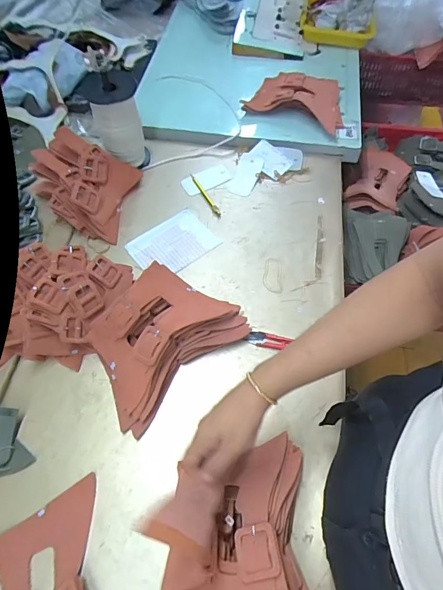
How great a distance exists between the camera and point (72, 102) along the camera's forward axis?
875 millimetres

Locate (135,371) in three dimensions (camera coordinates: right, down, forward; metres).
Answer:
(-0.128, 0.114, 0.565)

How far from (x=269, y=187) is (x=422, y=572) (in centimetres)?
67.3

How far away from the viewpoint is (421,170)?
3.289 feet

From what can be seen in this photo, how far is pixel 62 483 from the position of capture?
529 millimetres

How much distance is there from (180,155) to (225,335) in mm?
452

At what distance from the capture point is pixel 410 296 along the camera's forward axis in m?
0.350

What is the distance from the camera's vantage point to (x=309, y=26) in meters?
0.968

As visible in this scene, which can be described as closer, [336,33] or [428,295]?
[428,295]

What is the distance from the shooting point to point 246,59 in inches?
39.47

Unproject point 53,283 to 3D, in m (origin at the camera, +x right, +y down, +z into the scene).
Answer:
(-0.259, -0.018, 0.594)

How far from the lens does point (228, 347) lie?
0.614 meters

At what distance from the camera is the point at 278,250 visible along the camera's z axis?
71.3cm

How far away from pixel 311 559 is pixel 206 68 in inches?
43.10

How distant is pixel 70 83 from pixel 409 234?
2.880 ft

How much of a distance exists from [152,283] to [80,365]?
0.175 meters

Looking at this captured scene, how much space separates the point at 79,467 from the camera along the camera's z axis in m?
0.540

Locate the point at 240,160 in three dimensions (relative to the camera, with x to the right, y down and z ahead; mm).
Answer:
(41, -288, 814)

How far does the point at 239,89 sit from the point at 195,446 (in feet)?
3.120

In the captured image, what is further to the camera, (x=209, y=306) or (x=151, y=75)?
(x=151, y=75)

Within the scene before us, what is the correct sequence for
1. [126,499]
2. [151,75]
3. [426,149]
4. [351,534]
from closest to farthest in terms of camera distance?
[351,534] < [126,499] < [151,75] < [426,149]

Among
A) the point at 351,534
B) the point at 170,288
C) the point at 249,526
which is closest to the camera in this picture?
the point at 351,534

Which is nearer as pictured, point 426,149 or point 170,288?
point 170,288
